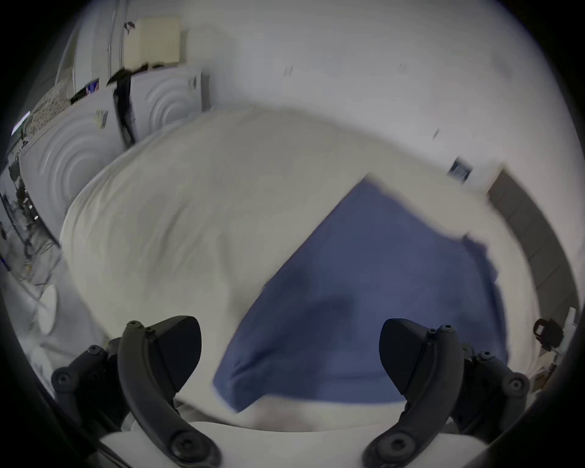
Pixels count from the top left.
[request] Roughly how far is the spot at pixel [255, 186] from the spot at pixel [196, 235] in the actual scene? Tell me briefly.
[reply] About 15.6 centimetres.
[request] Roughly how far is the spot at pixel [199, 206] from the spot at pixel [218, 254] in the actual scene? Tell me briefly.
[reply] About 11.7 centimetres.
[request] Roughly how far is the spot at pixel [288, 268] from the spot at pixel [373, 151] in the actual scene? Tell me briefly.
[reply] About 65.4 centimetres.
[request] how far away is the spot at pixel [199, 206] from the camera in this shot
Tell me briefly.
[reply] 29.0 centimetres, roughly.
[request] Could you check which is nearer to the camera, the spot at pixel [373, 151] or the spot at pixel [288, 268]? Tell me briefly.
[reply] The spot at pixel [288, 268] is closer to the camera.
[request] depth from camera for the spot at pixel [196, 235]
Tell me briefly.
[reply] The spot at pixel [196, 235] sits about 25.1 centimetres away.
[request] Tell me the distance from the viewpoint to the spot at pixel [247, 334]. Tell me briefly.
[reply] It's 17.8 centimetres away.
